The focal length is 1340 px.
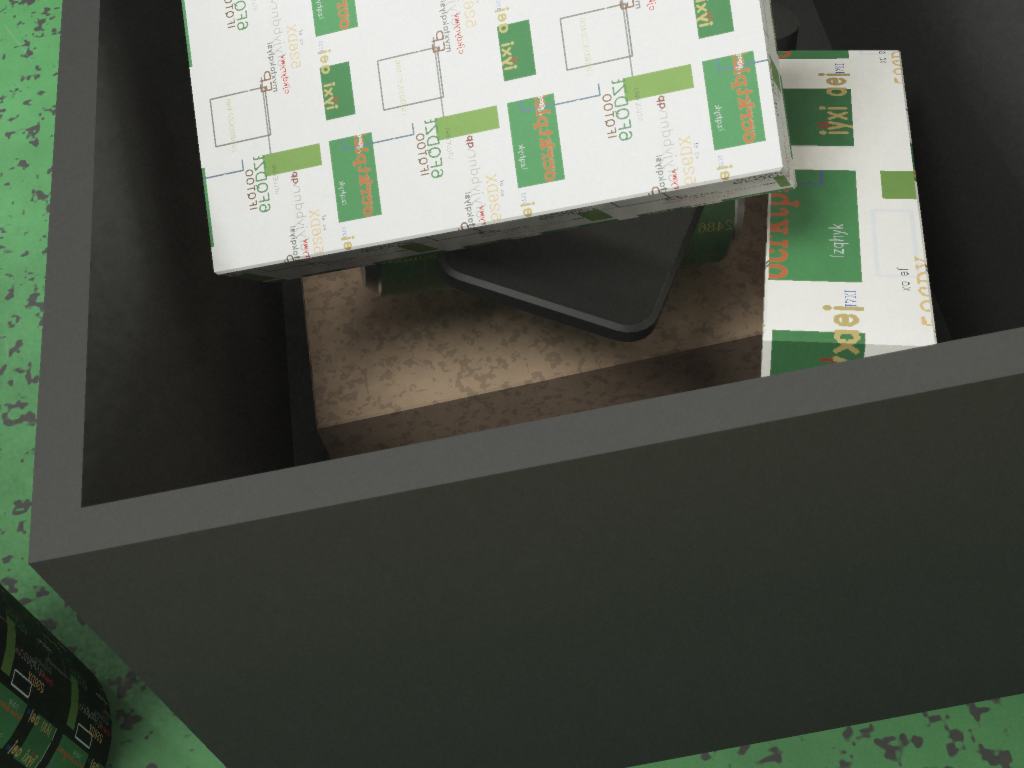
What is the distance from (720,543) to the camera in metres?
0.336

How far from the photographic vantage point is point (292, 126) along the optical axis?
400 mm

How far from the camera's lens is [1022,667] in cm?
44.8

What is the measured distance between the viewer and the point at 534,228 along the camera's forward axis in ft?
1.310

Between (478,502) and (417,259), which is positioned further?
(417,259)

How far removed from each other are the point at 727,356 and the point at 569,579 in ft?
0.575

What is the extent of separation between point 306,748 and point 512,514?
0.482 feet

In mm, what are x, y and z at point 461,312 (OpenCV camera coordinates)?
(-19, -27, 505)

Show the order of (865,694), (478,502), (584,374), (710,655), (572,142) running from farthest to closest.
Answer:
(584,374) > (865,694) > (710,655) > (572,142) > (478,502)

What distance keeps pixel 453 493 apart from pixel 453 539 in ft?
0.071

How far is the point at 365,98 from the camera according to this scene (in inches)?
15.47

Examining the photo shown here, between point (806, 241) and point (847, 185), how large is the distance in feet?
0.117

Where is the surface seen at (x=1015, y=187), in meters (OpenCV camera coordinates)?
(0.170, -0.066, 0.452)

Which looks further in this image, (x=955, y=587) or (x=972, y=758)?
(x=972, y=758)

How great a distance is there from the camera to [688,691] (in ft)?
1.378

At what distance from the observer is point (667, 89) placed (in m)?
0.365

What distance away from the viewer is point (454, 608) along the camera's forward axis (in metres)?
0.345

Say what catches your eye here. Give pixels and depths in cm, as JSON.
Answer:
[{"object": "box", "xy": [845, 218], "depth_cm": 41.3}]
